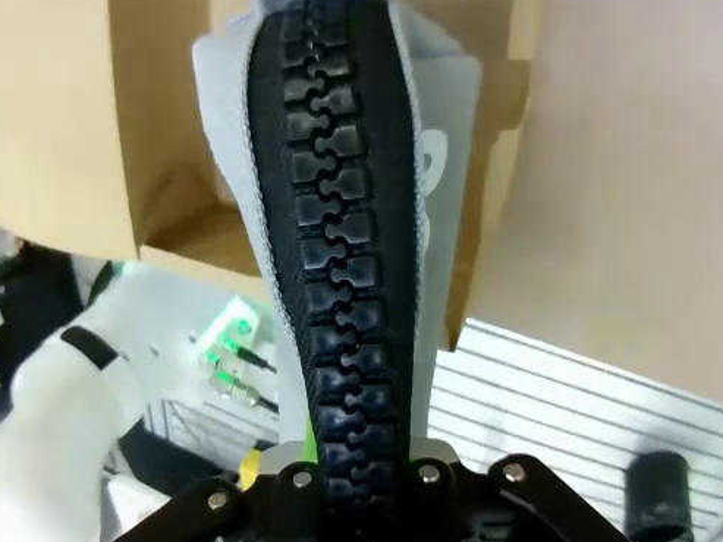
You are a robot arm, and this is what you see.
Query: Which sits further from the lens, the spot at [478, 151] or the spot at [250, 270]?
Result: spot at [250, 270]
Query: How far is the spot at [626, 28] from where the picture was taken in millimetres? Number only.
Result: 220
Query: Find the depth of the spot at [3, 482]. I need it in millimetres. Number only.
Result: 290
